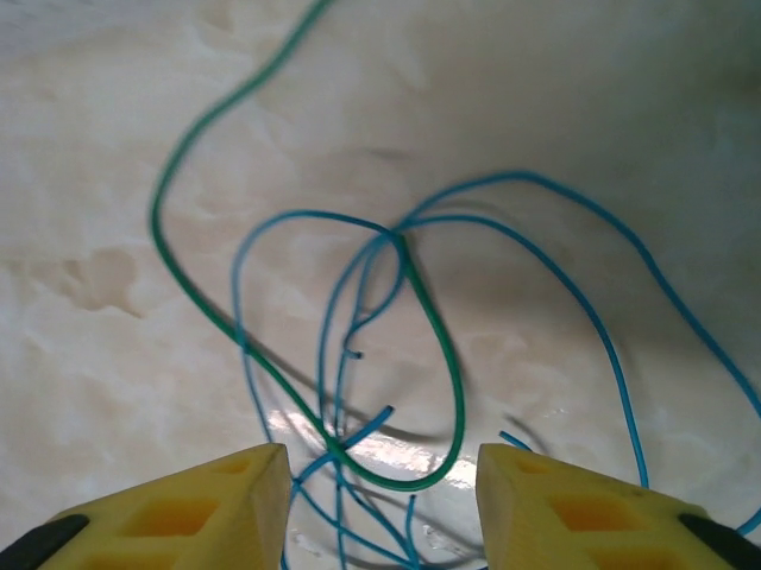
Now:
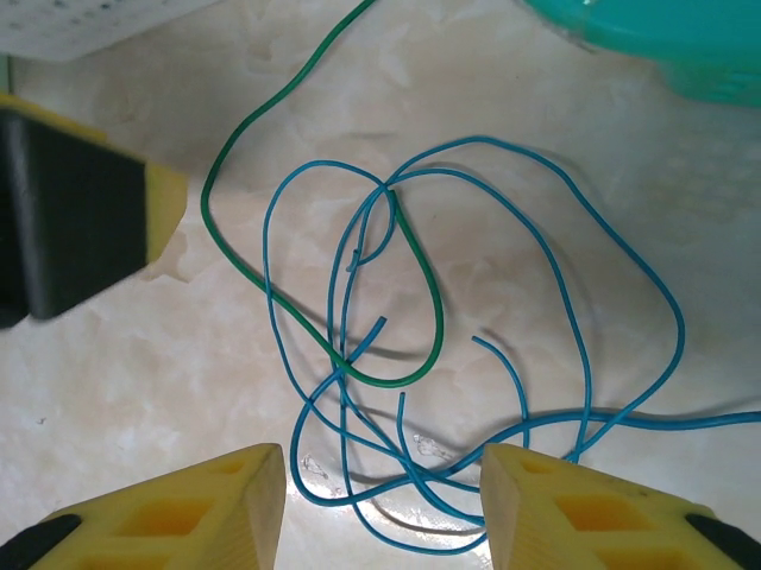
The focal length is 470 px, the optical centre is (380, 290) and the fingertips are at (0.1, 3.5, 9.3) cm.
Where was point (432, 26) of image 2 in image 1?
[456, 2]
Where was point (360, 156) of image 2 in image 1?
[359, 182]
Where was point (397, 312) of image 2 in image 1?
[405, 386]
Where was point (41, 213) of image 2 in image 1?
out of view
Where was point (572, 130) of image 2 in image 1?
[650, 173]
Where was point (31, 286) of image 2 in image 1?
out of view
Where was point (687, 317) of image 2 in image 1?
out of view
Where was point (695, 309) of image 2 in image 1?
out of view
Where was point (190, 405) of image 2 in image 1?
[156, 460]
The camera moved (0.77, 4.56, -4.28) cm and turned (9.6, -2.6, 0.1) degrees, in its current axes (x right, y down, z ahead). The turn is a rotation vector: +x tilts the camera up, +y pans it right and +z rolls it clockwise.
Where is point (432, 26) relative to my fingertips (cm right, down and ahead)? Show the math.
Same point in image 1: (456, 2)
Lens distortion: small
With the camera's turn undone = (456, 2) rotated by (-9.6, 2.6, -0.1) degrees = (471, 99)
Parallax in y = 99 - 26 = 73 px
Pixels from centre = 99 - 290 = -191 px
Depth = (focal length × move down - pixels from centre × move ahead) / parallax = (470 × 4.56 - (-191) × (-4.28)) / 73 = (2143.2 - 817.48) / 73 = 1325.72 / 73 = 18.2 cm
Right of the camera = (x - centre x) × depth / focal length = (432 - 380) × 18.2 / 470 = 2.0 cm
Down from the camera = (y - centre y) × depth / focal length = (26 - 290) × 18.2 / 470 = -10.2 cm
Offset = (right, down, depth) - fingertips = (2.0, -10.2, 18.2) - (0.1, 3.5, 9.3) = (1.9, -13.7, 8.9) cm
Would closing now pinch that exact spot? no
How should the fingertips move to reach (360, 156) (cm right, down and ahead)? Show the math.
Same point in image 1: (359, 182)
Lens distortion: small
With the camera's turn undone = (359, 182) rotated by (-9.6, 2.6, -0.1) degrees = (381, 263)
Parallax in y = 263 - 156 = 107 px
Pixels from centre = 263 - 290 = -27 px
Depth = (focal length × move down - pixels from centre × move ahead) / parallax = (470 × 4.56 - (-27) × (-4.28)) / 107 = (2143.2 - 115.56) / 107 = 2027.64 / 107 = 18.9 cm
Right of the camera = (x - centre x) × depth / focal length = (360 - 380) × 18.9 / 470 = -0.8 cm
Down from the camera = (y - centre y) × depth / focal length = (156 - 290) × 18.9 / 470 = -5.4 cm
Offset = (right, down, depth) - fingertips = (-0.8, -5.4, 18.9) - (0.1, 3.5, 9.3) = (-0.9, -8.9, 9.6) cm
Would closing now pinch that exact spot? no
